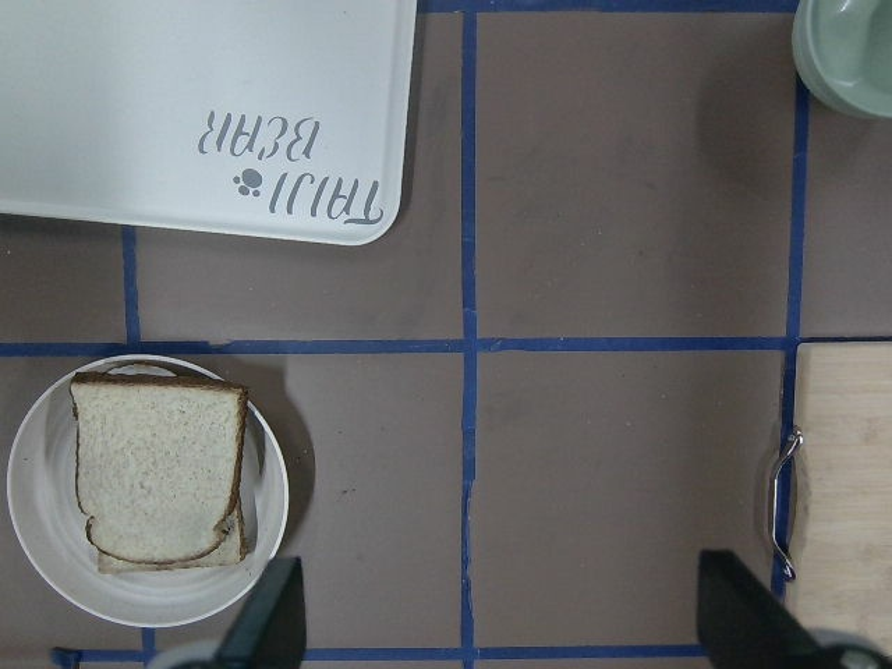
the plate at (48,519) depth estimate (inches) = 18.8
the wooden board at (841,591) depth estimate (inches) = 19.0
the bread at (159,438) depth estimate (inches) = 17.3
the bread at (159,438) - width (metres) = 0.107
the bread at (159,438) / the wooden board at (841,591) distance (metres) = 0.510
